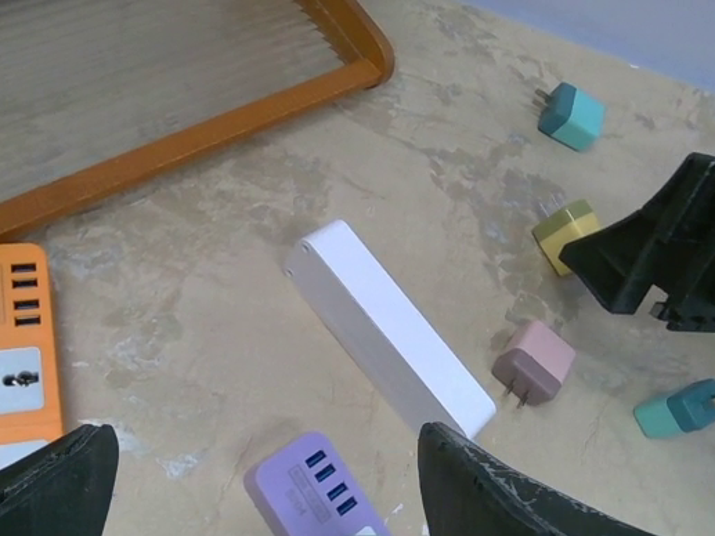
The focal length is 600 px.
Suppose the image is a map with north at the bottom. Is the purple power strip at pixel (293, 482) north of the white power strip at pixel (396, 346)? Return JSON.
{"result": "yes"}
From the camera's view, to sweep the white power strip at pixel (396, 346) away from the gripper, do you sweep to the right? Return JSON.
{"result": "yes"}
